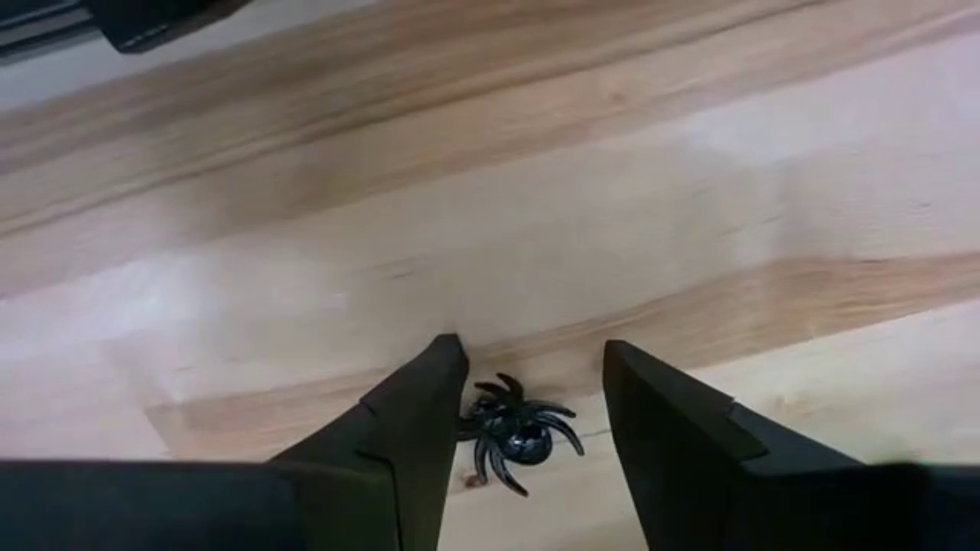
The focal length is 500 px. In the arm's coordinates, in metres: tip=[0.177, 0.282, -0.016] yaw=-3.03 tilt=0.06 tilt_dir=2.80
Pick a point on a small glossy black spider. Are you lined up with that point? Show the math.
Small glossy black spider: at (512, 429)
Going straight down, the gripper lands at: (538, 365)
Error right in the picture ≈ -0.006 m
Error up in the picture ≈ -0.011 m
Picture right, in the arm's axes = (cos(yaw), sin(yaw)) = (cos(-3.03), sin(-3.03)) = (-0.994, -0.111)
Picture up, in the arm's axes = (-sin(yaw), cos(yaw)) = (0.111, -0.994)
Move = error right · picture right + error up · picture up = -0.006 · (-0.994, -0.111) + (-0.011) · (0.111, -0.994) = (0.005, 0.012) m
Goal = tip + move = (0.177, 0.282) + (0.005, 0.012) = (0.182, 0.294) m
Length of the move = √(0.005² + 0.012²) = 0.013 m
Lined up (within 0.02 m)? 0.013 < 0.02, so yes
